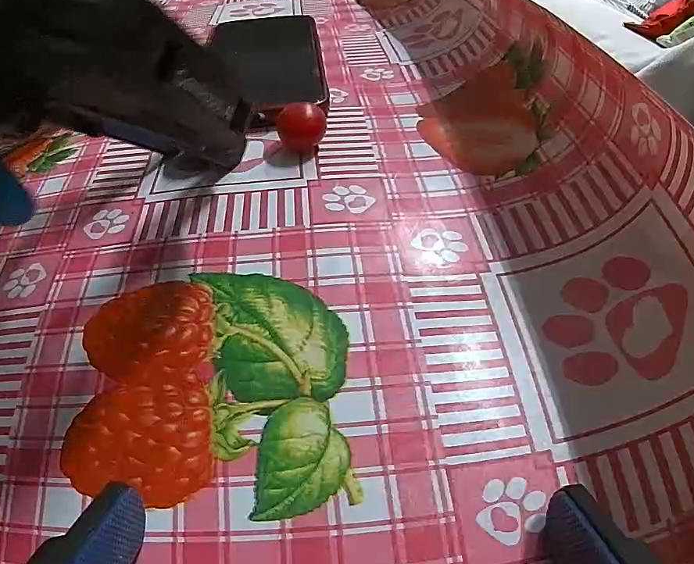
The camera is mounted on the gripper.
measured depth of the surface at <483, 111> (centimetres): 21.4
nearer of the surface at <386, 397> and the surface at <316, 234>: surface at <386, 397>
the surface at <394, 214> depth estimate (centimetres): 17.6
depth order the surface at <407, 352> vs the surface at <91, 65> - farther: surface at <407, 352>
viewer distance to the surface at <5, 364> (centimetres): 12.8
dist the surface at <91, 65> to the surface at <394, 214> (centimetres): 12.5
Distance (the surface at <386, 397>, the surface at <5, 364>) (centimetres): 12.3
